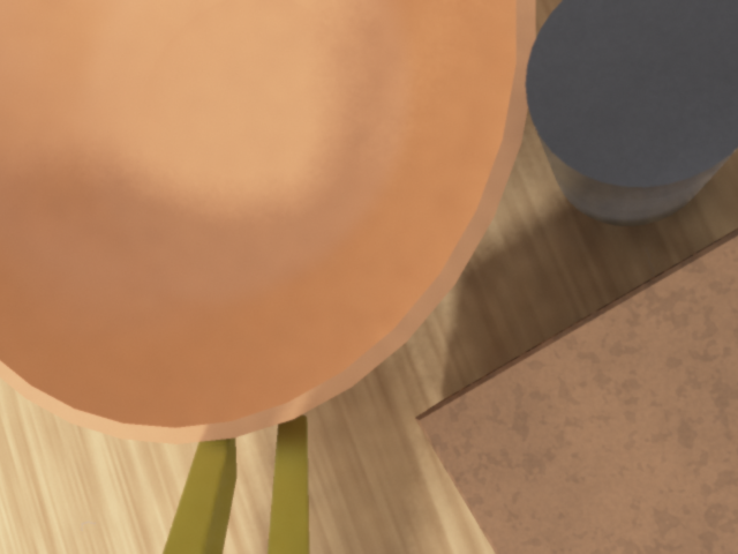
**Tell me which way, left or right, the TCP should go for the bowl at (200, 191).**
left

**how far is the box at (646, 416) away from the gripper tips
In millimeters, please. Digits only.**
72

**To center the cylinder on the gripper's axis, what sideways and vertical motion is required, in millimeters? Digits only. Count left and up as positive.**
(-53, 67)

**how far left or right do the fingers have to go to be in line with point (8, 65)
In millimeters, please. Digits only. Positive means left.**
62

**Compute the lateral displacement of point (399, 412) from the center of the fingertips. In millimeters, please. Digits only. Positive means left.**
-30

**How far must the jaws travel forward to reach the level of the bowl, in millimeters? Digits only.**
40

